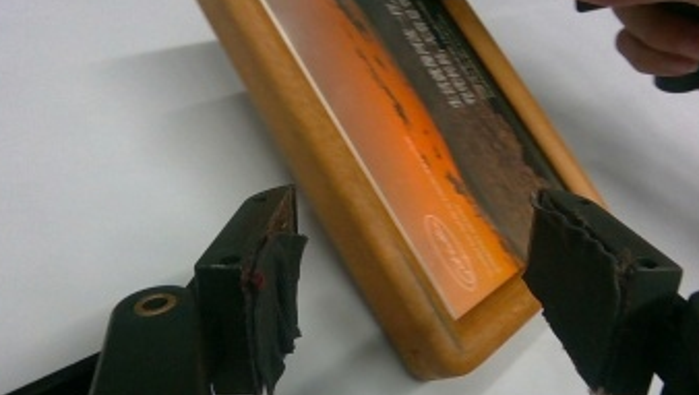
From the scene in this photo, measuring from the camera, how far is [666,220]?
24.0 centimetres

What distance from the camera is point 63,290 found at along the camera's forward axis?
0.451 ft

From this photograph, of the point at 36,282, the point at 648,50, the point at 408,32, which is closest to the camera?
the point at 36,282

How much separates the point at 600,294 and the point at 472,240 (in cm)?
8.1

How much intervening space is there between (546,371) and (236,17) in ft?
0.547

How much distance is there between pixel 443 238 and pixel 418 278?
0.067ft

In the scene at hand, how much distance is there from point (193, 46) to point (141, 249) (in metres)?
0.113

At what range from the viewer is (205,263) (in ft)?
0.233

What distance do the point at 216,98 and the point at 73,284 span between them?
0.324 ft

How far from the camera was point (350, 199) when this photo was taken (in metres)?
0.138

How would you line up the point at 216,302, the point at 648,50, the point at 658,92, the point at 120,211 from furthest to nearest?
the point at 658,92, the point at 648,50, the point at 120,211, the point at 216,302

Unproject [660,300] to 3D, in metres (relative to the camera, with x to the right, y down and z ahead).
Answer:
(0.050, 0.017, 0.068)

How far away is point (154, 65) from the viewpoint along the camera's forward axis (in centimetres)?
20.6

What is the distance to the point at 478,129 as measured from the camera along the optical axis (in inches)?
7.13

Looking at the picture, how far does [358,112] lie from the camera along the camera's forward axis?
159 mm

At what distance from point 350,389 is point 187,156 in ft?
0.354

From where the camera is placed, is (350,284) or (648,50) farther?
(648,50)

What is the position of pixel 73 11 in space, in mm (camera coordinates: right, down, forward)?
(-127, -86, 214)

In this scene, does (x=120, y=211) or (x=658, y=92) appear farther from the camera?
(x=658, y=92)

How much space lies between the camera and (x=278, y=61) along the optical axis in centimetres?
14.9

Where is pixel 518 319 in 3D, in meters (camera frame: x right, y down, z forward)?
(0.057, 0.041, 0.147)

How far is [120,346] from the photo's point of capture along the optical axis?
0.059 meters

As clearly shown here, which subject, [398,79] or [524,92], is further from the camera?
[524,92]
